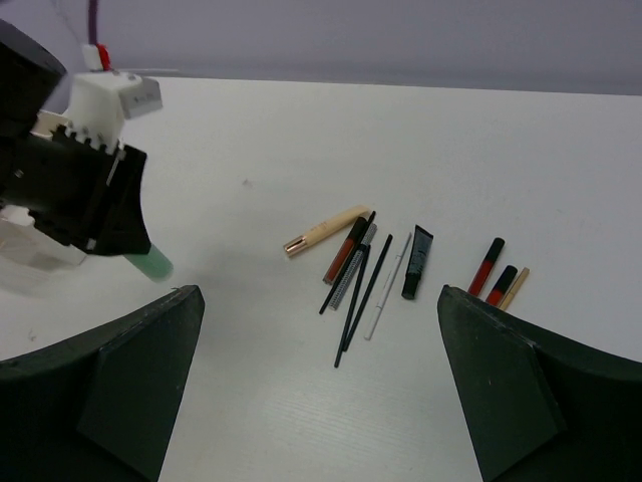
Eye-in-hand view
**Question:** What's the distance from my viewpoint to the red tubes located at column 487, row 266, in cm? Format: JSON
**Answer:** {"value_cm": 45.7}

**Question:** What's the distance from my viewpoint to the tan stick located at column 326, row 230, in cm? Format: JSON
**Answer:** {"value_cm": 51.9}

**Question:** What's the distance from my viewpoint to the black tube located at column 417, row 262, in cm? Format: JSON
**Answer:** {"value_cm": 46.7}

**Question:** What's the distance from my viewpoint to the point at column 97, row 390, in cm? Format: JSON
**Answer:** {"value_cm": 8.2}

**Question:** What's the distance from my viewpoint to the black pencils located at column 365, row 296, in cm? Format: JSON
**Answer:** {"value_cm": 46.6}

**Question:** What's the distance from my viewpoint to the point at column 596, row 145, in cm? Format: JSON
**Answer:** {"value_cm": 54.0}

